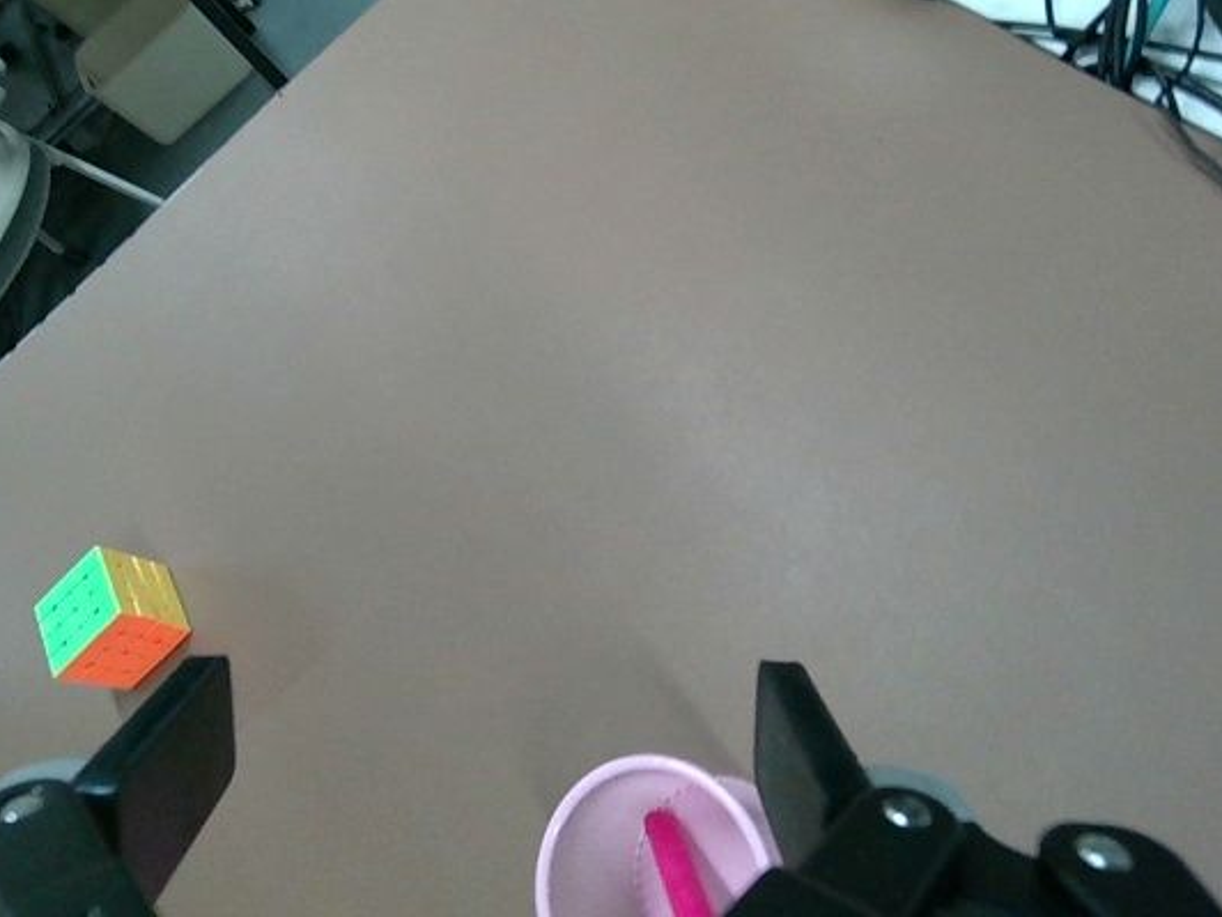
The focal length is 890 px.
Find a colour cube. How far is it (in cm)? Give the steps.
Position in the image: (115, 614)
Edge pixels: (63, 575), (154, 666)
Apparent size = √((154 − 63)² + (666 − 575)²) = 129 px
Real size ≈ 8.3 cm
Distance = focal length × real size / apparent size = 890 × 8.3 / 129 = 57.3 cm
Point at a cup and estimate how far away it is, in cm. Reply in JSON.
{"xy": [614, 844], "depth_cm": 38.3}
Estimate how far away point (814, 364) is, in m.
0.47
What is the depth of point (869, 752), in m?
0.39
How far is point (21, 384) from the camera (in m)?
0.79
